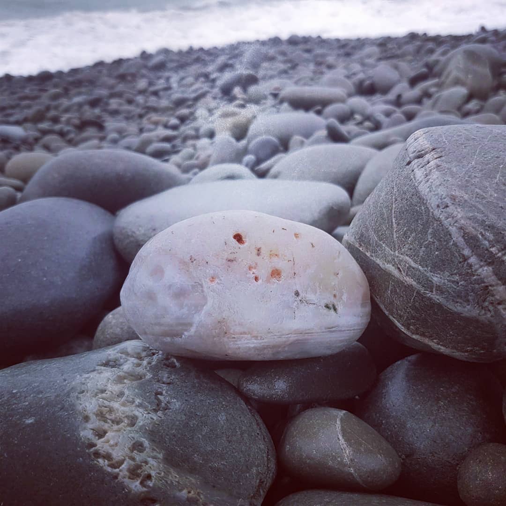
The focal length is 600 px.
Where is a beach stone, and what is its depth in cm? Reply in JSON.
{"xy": [246, 289], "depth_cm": 20.2}
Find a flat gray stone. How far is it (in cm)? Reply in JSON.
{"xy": [229, 197], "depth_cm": 30.7}
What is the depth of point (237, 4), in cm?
32.5
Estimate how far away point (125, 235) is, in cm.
29.7
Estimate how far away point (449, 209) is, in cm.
19.1
